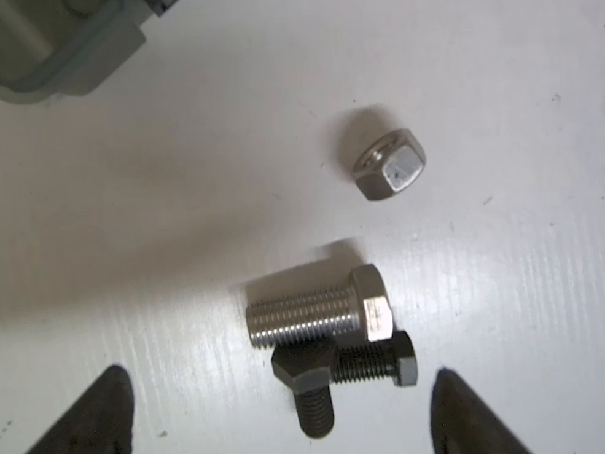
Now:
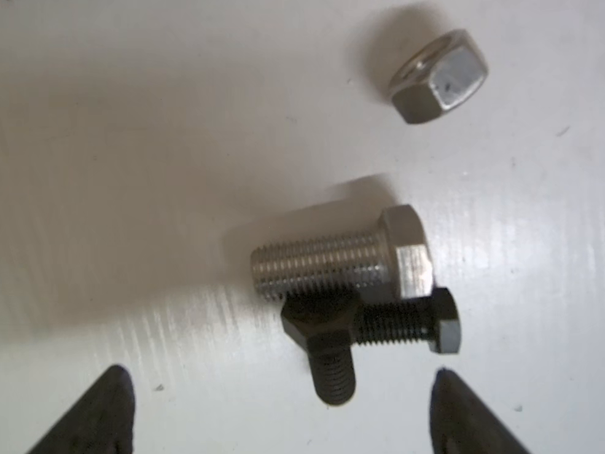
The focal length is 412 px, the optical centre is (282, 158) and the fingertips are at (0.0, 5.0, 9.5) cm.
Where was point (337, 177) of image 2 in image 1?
[314, 242]
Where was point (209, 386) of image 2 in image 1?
[207, 429]
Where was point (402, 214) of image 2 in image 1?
[367, 272]
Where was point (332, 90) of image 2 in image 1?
[309, 172]
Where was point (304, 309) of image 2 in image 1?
[291, 354]
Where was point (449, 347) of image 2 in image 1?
[408, 380]
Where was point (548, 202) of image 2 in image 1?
[480, 256]
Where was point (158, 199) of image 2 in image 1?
[167, 266]
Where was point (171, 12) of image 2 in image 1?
[180, 116]
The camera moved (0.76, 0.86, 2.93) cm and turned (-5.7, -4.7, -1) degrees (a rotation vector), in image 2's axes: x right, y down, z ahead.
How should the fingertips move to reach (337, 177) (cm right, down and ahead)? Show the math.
Match in image 1: (314, 242)
Lens distortion: small, but non-square pixels can throw off triangulation
Depth by eye ≈ 12.4 cm
Right of the camera = (x − centre x) × depth / focal length = (337 − 282) × 12.4 / 412 = 1.7 cm
Down from the camera = (y − centre y) × depth / focal length = (177 − 158) × 12.4 / 412 = 0.6 cm
Offset = (right, down, depth) − fingertips = (1.7, 0.6, 12.4) − (0.0, 5.0, 9.5) = (1.7, -4.4, 2.9) cm
Between the fingers? no
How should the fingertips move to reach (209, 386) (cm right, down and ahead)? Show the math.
Match in image 1: (207, 429)
Lens distortion: small
Without the rotation = (207, 429) rotated by (5.7, 4.7, 1) degrees = (241, 370)
Parallax in x = 241 − 209 = 32 px
Pixels from centre = 241 − 282 = -41 px
Depth = (focal length × move right − pixels from centre × move ahead) / parallax = (412 × 0.76 − (-41) × 2.93) / 32 = (313.12 − (-120.13)) / 32 = 433.25 / 32 = 13.5 cm
Right of the camera ≈ -2.4 cm
Down from the camera ≈ 7.0 cm
Offset = (right, down, depth) − fingertips = (-2.4, 7.0, 13.5) − (0.0, 5.0, 9.5) = (-2.4, 2.0, 4.0) cm
Between the fingers? no
